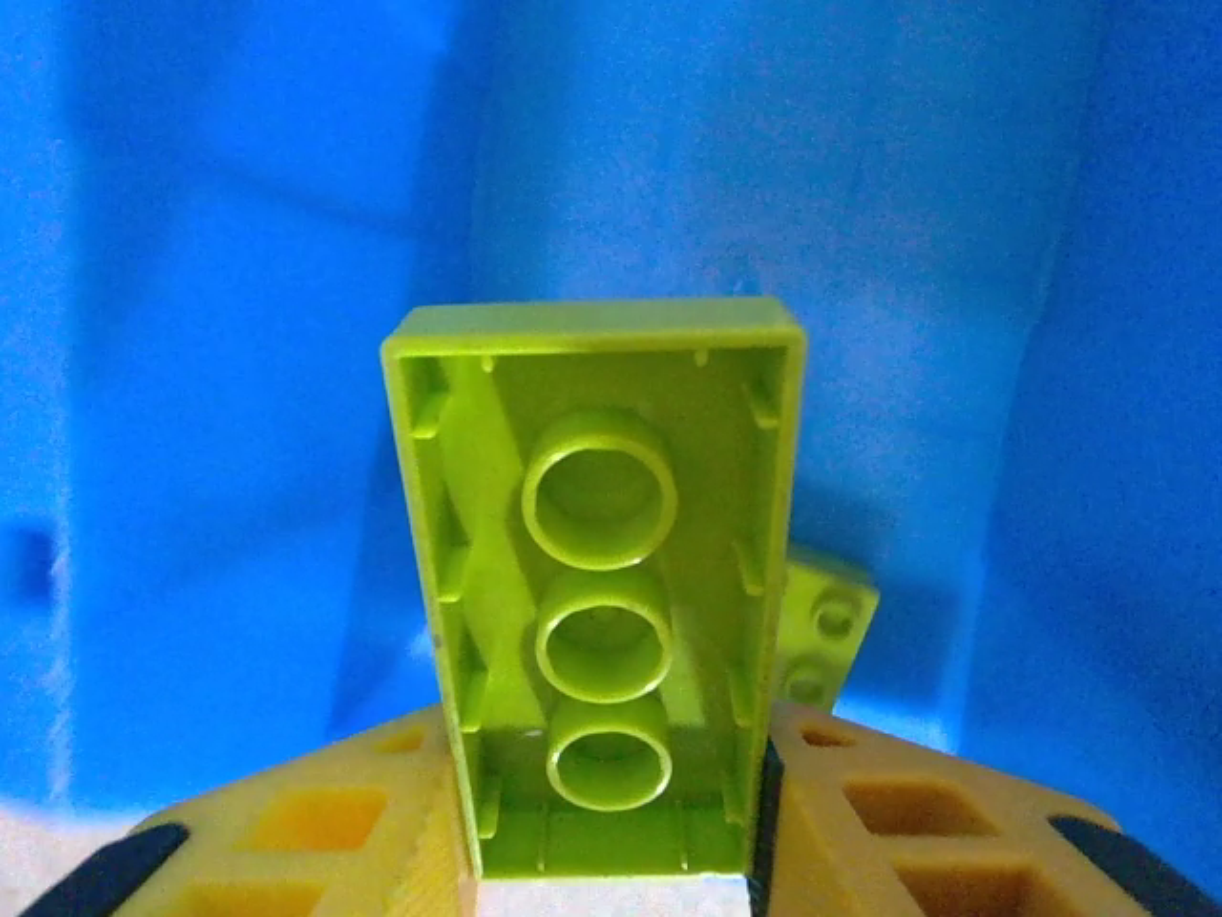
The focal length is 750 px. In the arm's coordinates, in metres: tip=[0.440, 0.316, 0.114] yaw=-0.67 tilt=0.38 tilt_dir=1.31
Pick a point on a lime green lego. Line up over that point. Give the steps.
Lime green lego: pixel (602, 574)
Going straight down, the gripper lands at: (614, 743)
Error right in the picture ≈ 0.001 m
Error up in the picture ≈ 0.026 m
Picture right, in the arm's axes = (cos(yaw), sin(yaw)) = (cos(-0.67), sin(-0.67)) = (0.784, -0.621)
Picture up, in the arm's axes = (-sin(yaw), cos(yaw)) = (0.621, 0.784)
Move = error right × picture right + error up × picture up = 0.001 × (0.784, -0.621) + 0.026 × (0.621, 0.784) = (0.017, 0.020) m
Target = tip + move = (0.440, 0.316) + (0.017, 0.020) = (0.457, 0.336) m
Distance to move = √(0.017² + 0.020²) = 0.026 m
Already lined up (within 0.02 m)? 0.026 ≥ 0.02, so no
